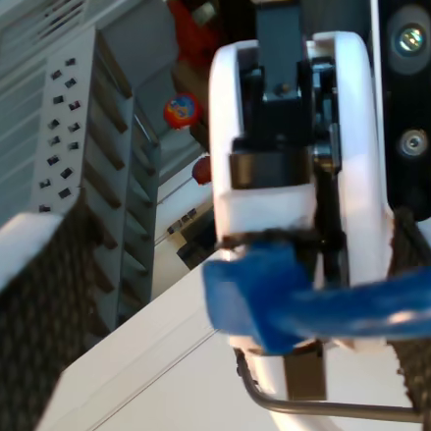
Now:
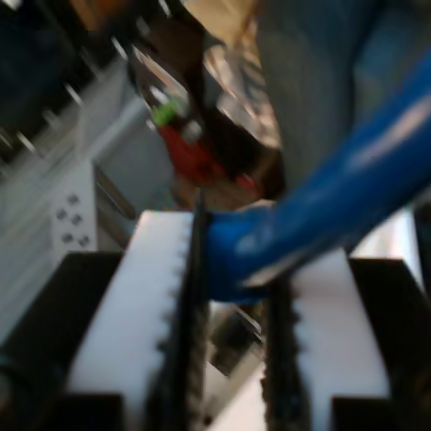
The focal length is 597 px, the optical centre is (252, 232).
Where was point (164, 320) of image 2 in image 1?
moved
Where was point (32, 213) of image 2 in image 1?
[26, 66]
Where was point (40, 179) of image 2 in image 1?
[38, 32]
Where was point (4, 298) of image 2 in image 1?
out of view
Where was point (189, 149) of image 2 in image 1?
[197, 29]
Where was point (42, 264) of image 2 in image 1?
[29, 121]
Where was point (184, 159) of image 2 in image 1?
[189, 39]
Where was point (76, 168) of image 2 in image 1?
[76, 28]
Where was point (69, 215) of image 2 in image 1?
[63, 75]
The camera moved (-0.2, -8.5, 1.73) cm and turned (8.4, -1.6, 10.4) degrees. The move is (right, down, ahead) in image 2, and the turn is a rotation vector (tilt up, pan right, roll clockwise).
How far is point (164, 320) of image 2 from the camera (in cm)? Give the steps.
Same point in image 1: it moved, so can't triangulate
Depth by eye ≈ 7.8 cm
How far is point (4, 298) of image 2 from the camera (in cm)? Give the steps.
Same point in image 1: out of view, so can't triangulate
Depth by eye ≈ 354.7 cm
